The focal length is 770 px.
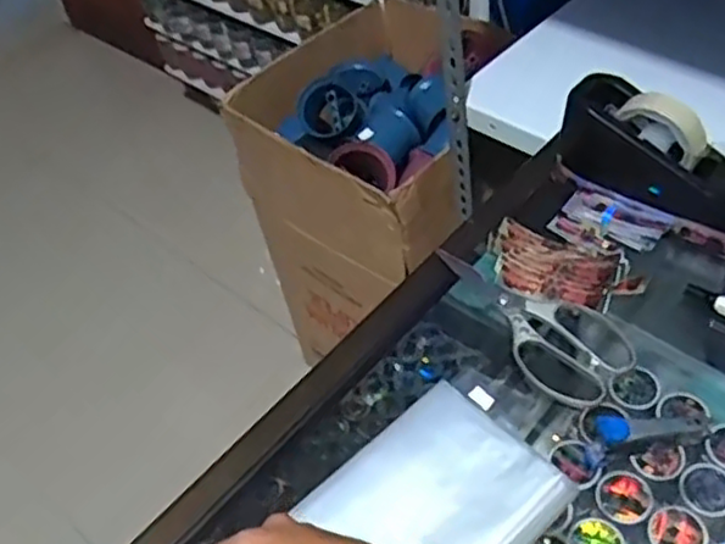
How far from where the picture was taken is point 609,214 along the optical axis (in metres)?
0.699

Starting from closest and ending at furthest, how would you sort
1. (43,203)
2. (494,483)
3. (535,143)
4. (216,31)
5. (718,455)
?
(494,483) → (718,455) → (535,143) → (216,31) → (43,203)

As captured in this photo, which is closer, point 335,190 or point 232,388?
point 335,190

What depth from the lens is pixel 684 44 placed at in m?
1.125

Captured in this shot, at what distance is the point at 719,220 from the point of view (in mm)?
658

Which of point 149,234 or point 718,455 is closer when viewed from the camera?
point 718,455

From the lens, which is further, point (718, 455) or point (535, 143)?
point (535, 143)

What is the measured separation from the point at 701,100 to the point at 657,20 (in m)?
0.249

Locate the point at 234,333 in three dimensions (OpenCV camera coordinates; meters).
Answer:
(-0.362, 0.175, 2.221)

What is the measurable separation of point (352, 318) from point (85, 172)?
126.5 cm

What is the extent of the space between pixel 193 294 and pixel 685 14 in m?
1.535

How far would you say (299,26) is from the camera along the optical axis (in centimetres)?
163.3

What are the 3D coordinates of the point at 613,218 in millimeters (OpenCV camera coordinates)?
(231, -49, 699)

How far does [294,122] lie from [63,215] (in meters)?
1.397

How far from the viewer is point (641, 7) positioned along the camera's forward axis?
1125 mm

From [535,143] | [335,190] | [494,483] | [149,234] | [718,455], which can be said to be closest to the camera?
[494,483]

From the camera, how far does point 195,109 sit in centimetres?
236.4

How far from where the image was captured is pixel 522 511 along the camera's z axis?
0.522 metres

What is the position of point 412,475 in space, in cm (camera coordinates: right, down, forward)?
(3.8, 15.4, 58.4)

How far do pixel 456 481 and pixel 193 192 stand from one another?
1756 mm

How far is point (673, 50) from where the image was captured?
1140mm

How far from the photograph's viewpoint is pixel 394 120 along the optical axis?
3.918 feet

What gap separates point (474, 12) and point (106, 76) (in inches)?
56.63
